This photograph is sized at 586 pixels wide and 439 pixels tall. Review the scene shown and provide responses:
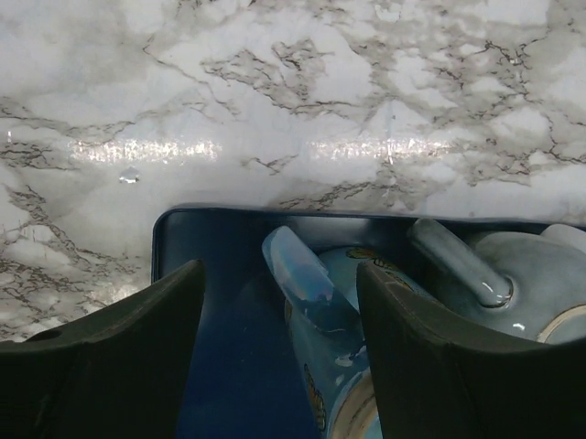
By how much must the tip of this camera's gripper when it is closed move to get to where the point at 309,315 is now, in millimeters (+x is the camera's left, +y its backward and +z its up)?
(-12, -2, -20)

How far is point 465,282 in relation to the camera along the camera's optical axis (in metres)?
0.182

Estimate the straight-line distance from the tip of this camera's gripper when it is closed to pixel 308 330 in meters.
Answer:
0.033

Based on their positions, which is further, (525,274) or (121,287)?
(121,287)

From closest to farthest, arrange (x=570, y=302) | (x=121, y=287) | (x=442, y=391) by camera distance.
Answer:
(x=442, y=391) → (x=570, y=302) → (x=121, y=287)

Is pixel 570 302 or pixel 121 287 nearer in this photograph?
pixel 570 302

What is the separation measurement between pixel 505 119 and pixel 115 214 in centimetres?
25.8

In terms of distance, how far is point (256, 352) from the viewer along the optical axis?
24.8 cm

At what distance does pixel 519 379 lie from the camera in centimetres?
4.7

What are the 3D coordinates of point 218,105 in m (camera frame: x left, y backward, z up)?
(0.045, -0.209, 0.069)

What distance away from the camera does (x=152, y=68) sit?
7.84 inches

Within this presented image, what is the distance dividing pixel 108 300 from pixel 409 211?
20.4 centimetres

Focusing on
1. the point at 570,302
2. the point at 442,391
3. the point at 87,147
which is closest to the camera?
the point at 442,391

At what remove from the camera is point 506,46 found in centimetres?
22.6

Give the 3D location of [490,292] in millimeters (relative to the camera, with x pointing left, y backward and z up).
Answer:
(-98, -179, -34)

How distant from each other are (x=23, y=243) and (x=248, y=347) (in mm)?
153

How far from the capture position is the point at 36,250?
0.212 meters

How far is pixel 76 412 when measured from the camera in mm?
65

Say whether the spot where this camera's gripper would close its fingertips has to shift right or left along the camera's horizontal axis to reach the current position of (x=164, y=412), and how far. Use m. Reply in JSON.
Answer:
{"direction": "left", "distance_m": 0.032}

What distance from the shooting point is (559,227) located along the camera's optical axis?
0.744 ft

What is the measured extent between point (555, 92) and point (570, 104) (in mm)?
15

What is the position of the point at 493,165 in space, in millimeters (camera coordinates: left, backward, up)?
(-135, -243, 40)

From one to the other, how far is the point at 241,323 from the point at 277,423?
8.7 cm

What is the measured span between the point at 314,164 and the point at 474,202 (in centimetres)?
11.7

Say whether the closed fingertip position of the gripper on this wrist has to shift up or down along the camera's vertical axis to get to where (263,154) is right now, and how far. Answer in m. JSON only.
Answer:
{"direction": "up", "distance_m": 0.061}

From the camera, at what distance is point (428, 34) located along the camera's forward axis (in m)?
0.217

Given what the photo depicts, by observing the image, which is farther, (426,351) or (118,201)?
(118,201)
